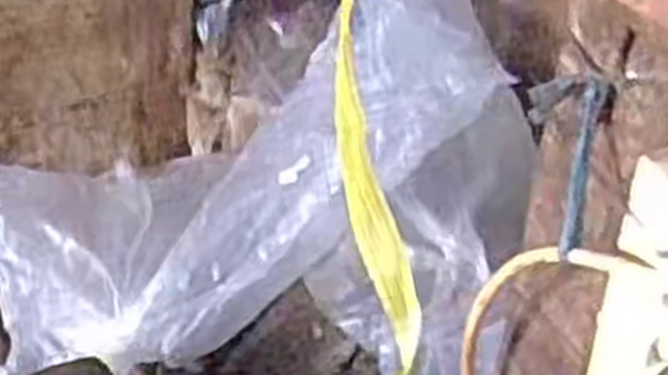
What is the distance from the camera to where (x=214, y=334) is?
153.8 cm

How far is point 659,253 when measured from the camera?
0.609m

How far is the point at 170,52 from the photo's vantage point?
1827 mm

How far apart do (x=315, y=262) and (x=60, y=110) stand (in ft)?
1.707

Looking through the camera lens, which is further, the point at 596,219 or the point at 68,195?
the point at 68,195

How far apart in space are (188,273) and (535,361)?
82.3 cm

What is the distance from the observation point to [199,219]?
158.8cm

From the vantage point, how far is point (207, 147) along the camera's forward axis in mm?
1898

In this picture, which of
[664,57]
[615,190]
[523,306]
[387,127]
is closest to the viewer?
[664,57]

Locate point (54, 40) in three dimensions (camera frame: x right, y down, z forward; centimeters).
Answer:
(-41.6, -21.8, 170.4)

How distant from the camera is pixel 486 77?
146.0 centimetres

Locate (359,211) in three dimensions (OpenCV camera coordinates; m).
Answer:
(0.020, 0.019, 0.922)

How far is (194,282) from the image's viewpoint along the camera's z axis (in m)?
1.540

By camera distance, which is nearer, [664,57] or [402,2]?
[664,57]

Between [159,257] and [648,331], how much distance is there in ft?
3.562

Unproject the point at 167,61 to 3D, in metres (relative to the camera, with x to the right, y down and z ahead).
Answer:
(-0.265, -0.199, 1.832)

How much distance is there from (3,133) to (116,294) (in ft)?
1.203

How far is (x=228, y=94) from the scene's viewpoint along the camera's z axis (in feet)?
6.171

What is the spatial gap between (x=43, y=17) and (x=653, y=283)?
1235 millimetres

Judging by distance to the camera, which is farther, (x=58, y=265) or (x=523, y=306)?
(x=58, y=265)

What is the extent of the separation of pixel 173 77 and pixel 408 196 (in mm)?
564

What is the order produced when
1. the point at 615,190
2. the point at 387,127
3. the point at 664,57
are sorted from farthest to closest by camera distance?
the point at 387,127, the point at 615,190, the point at 664,57

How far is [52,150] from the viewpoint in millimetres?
1825
